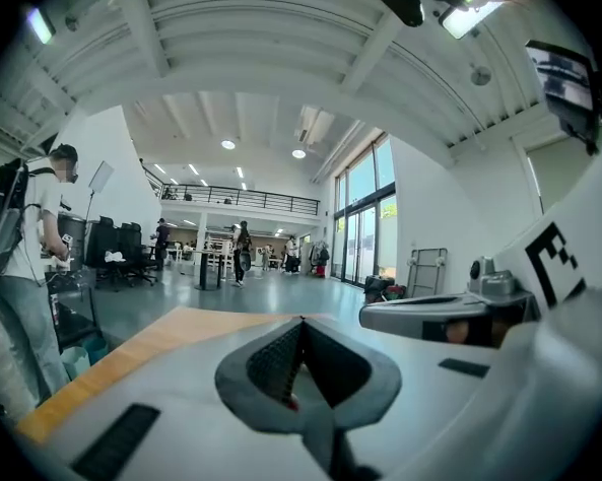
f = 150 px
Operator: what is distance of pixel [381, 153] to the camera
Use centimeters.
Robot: 387.9 cm
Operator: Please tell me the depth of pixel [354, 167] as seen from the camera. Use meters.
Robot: 5.210 m
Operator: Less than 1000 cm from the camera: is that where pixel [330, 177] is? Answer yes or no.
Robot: yes
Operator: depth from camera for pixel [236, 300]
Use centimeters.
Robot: 246.3 cm
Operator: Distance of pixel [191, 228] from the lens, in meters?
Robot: 6.963 m
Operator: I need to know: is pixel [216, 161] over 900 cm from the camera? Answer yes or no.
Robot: no
